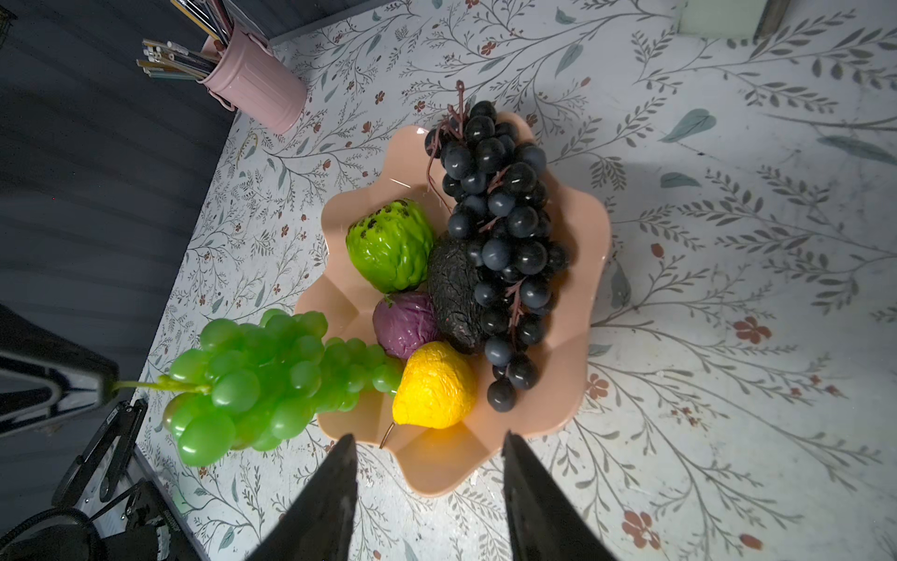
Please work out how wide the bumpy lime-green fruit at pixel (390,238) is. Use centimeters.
6.7 cm
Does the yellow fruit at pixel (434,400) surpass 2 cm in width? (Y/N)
Y
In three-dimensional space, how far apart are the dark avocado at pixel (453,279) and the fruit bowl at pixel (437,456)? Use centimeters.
10.8 cm
